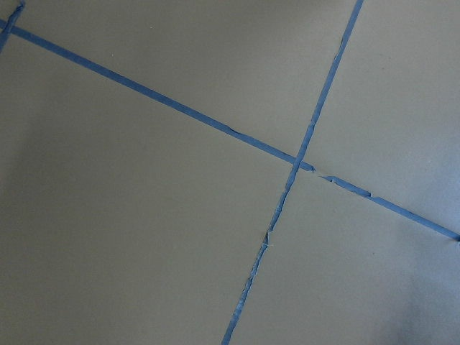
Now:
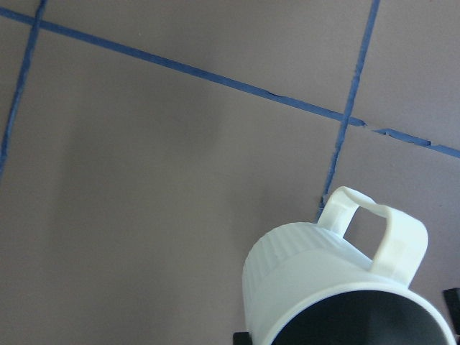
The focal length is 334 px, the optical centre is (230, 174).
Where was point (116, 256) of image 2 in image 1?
[53, 271]
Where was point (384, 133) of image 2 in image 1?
[331, 180]
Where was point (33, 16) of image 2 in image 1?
[6, 20]
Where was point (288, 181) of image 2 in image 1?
[237, 214]
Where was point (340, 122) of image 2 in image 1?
[292, 165]
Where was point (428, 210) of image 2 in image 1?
[363, 256]
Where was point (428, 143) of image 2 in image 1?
[369, 194]
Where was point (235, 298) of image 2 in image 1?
[171, 325]
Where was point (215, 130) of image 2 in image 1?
[174, 157]
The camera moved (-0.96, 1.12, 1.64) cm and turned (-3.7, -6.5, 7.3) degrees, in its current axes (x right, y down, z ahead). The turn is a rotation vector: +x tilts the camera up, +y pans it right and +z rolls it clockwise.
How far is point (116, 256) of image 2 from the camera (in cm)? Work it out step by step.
In image 1: (53, 271)
Lens distortion: small
With the camera's turn undone = (53, 271) rotated by (3.7, 6.5, -7.3) degrees = (113, 262)
Shift in y = 262 - 256 = 6 px, too small to triangulate
Depth by eye ≈ 41.9 cm
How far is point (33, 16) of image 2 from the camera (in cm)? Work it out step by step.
In image 1: (6, 20)
Lens distortion: small
With the camera's turn undone = (6, 20) rotated by (3.7, 6.5, -7.3) degrees = (34, 31)
Shift in y = 31 - 16 = 15 px
Pixels from centre = 31 - 174 = -143 px
Depth = (focal length · move down - pixels from centre · move ahead) / shift = (334 · 1.12 - (-143) · 1.64) / 15 = (374.08 - (-234.52)) / 15 = 608.6 / 15 = 40.6 cm
